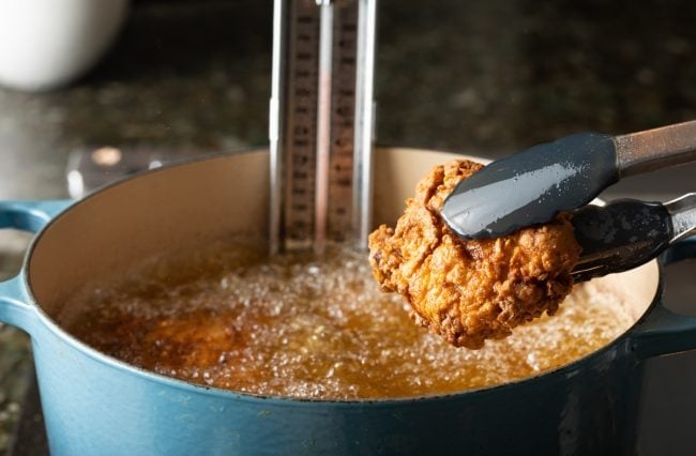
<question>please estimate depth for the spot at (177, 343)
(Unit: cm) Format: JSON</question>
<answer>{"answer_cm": 85.0}</answer>
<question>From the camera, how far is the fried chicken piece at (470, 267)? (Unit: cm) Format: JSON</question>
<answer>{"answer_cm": 72.0}</answer>
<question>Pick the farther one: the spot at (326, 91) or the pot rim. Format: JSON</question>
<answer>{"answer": "spot at (326, 91)"}</answer>
